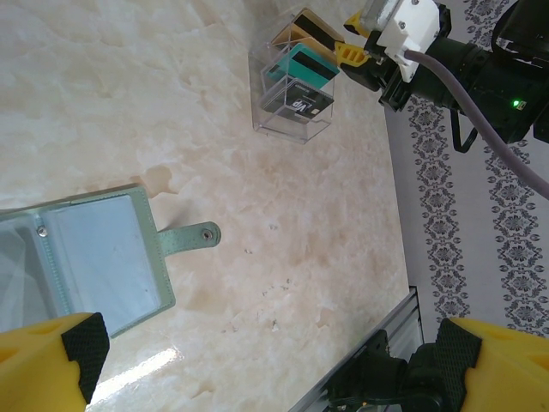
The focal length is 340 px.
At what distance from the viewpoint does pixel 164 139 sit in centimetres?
30.1

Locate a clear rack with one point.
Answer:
(292,130)

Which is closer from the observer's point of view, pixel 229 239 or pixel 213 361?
pixel 213 361

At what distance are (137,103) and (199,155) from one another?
0.073 metres

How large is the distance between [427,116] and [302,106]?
42.6 centimetres

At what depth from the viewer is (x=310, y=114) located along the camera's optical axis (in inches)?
17.39

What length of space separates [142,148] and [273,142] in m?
0.180

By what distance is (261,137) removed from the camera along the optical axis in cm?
40.4

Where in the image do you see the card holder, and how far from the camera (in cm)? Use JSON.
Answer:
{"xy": [95, 248], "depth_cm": 23.8}

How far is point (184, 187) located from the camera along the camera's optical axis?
312 millimetres

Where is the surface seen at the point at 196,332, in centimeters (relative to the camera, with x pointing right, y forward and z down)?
(-6.6, 30.5, 11.2)

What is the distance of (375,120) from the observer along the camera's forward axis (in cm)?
68.8

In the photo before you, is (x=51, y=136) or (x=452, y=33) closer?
(x=51, y=136)

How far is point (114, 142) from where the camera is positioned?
10.44 inches

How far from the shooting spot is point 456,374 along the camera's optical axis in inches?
3.35

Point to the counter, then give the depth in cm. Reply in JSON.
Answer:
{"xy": [128, 103], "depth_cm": 27.8}

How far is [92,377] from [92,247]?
0.552ft

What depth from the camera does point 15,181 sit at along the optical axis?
213 millimetres

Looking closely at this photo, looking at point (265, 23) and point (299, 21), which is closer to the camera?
point (299, 21)

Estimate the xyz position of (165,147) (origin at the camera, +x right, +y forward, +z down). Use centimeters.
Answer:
(-9.2, 30.2, -5.5)
